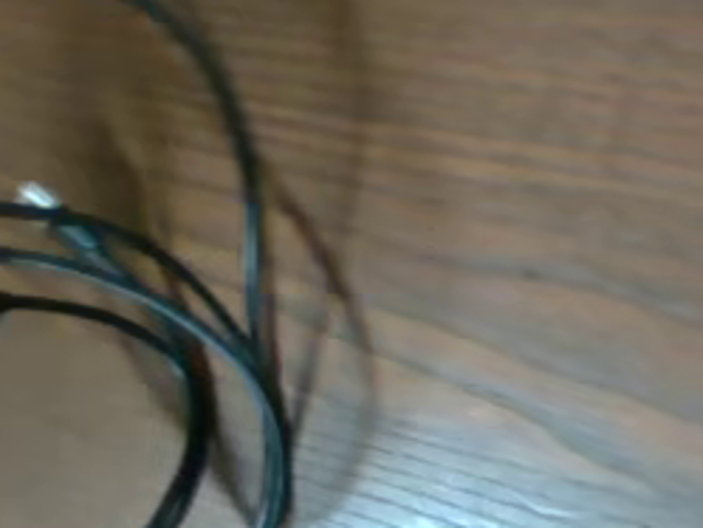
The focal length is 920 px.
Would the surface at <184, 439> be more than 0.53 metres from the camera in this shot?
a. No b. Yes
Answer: a.
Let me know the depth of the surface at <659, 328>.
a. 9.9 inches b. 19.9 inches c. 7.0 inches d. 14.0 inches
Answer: a.
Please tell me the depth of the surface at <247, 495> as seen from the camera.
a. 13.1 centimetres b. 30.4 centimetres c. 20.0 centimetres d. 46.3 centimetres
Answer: b.
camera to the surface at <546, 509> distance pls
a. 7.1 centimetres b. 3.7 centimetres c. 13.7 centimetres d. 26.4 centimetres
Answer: d.
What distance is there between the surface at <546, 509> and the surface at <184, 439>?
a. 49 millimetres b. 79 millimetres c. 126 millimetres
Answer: c.
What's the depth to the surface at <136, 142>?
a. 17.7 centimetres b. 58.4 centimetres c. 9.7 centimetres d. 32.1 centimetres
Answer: d.
